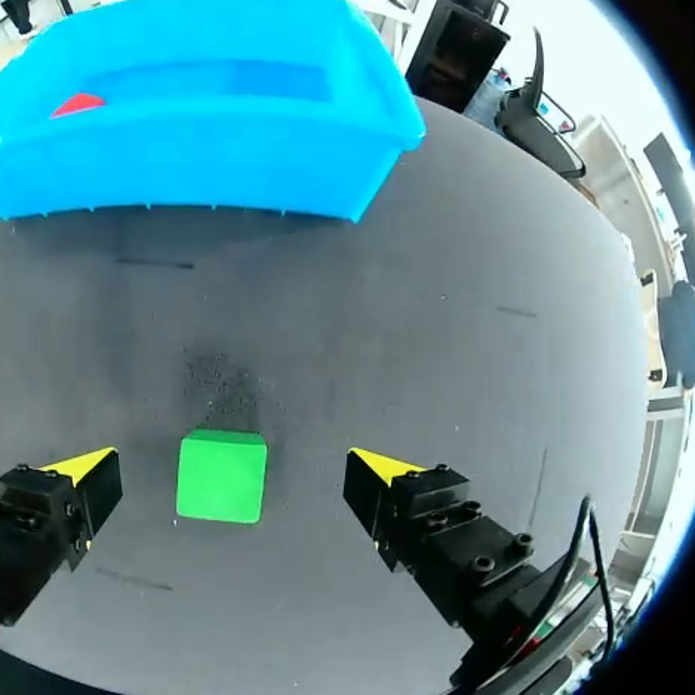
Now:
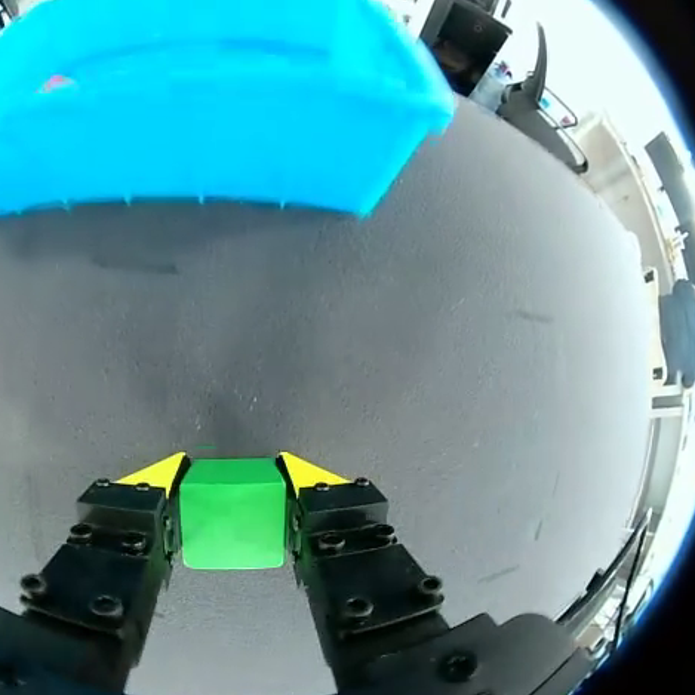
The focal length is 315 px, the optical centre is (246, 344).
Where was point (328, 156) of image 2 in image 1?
[321, 170]
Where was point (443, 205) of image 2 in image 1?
[431, 210]
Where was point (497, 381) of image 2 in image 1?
[481, 372]
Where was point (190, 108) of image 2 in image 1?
[202, 131]
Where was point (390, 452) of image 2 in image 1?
[379, 434]
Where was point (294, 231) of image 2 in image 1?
[292, 236]
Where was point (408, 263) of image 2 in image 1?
[396, 263]
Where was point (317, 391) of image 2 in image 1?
[312, 377]
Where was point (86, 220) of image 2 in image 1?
[107, 223]
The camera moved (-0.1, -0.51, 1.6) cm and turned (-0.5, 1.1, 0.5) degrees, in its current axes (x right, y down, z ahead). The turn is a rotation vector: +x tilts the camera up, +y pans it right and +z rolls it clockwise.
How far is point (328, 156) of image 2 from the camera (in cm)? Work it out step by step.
Match in image 1: (321, 170)
Lens distortion: too large to triangulate
Depth ≈ 8.7 cm
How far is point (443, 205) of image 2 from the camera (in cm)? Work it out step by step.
Match in image 1: (431, 210)
Lens distortion: too large to triangulate
Depth ≈ 12.2 cm
